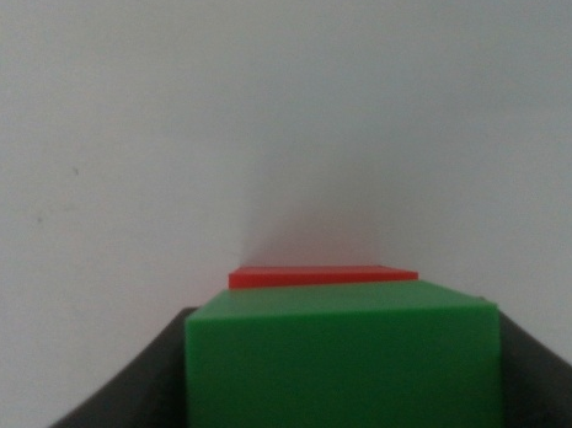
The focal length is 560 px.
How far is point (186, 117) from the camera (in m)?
0.191
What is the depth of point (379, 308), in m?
0.105
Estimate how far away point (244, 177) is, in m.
0.191
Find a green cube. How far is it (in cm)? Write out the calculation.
Location: (356, 354)
Edges: (186, 354), (498, 354)
Size in pixels = 498 - 186 = 312 px
Real size ~ 5.3 cm
Distance = focal length * real size / size in pixels = 560 * 5.3 / 312 = 9.5 cm
